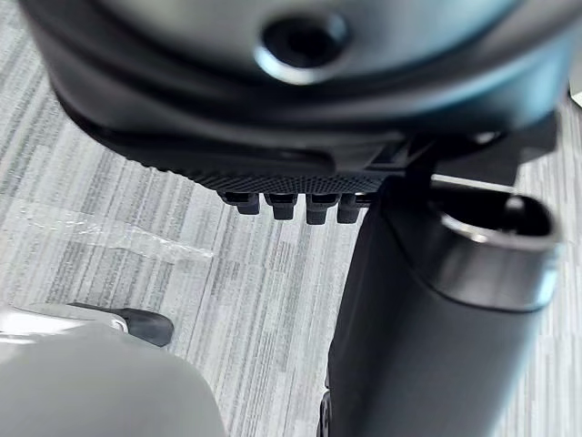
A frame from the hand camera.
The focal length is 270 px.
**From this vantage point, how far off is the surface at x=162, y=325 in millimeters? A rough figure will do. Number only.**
539

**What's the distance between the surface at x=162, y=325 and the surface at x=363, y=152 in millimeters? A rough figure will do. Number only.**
599

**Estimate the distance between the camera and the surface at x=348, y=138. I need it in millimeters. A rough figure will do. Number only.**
54

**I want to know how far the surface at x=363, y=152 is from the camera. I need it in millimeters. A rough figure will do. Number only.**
57

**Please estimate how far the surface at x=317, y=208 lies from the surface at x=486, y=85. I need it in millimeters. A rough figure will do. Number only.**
108

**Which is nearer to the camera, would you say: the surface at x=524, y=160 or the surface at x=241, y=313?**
surface at x=524, y=160

